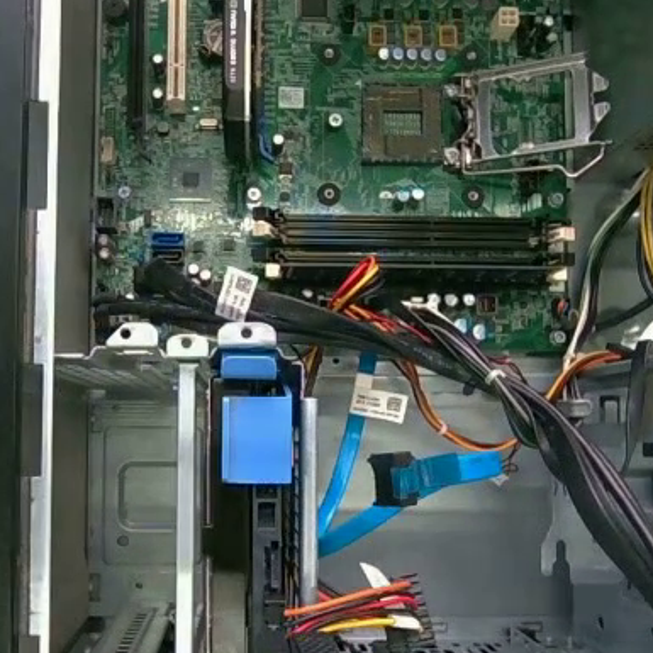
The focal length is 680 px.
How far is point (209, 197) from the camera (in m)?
0.35
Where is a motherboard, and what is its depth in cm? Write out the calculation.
Position in the image: (290, 134)
Edges: (97, 171), (558, 171)
Apparent size = 558 - 97 = 461 px
Actual size ≈ 23.7 cm
Distance = focal length · actual size / apparent size = 680 · 23.7 / 461 = 35.0 cm
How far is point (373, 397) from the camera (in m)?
0.30
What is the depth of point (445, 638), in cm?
34.9
